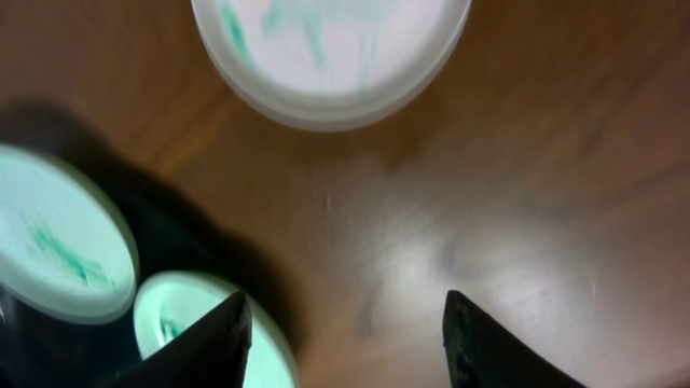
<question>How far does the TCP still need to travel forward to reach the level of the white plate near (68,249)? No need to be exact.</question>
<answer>Approximately 8 inches.</answer>
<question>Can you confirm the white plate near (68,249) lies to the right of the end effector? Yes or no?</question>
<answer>No</answer>
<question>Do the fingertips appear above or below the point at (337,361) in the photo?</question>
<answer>Above.</answer>
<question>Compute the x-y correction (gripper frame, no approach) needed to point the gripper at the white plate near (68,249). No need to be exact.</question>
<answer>11 inches left / 5 inches down.</answer>
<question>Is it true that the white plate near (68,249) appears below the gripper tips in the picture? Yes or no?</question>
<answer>No.</answer>
